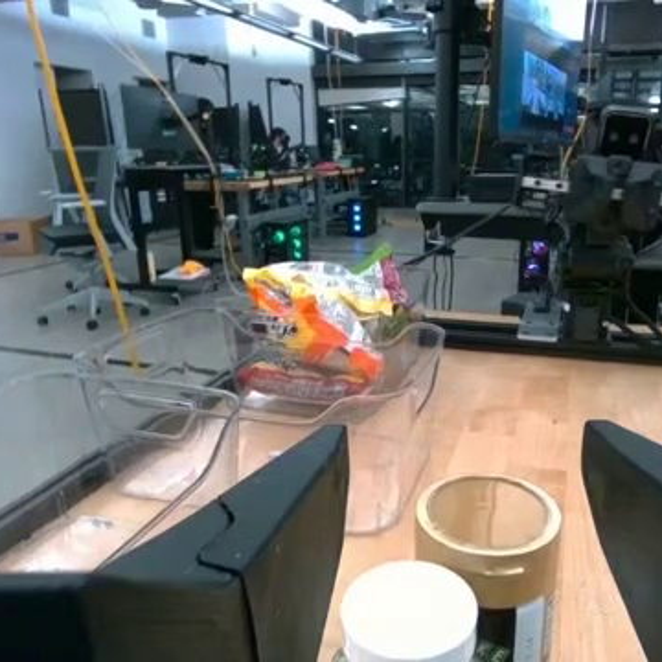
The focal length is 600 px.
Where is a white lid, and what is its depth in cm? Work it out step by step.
Position in the image: (410, 607)
Endpoints: (341, 611), (477, 611)
Apparent span = 477 - 341 = 136 px
Physical span ≈ 4.3 cm
Depth = focal length × physical span / apparent span = 600 × 4.3 / 136 = 19.0 cm
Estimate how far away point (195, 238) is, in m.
4.466
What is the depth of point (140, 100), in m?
3.603
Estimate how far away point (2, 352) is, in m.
3.328
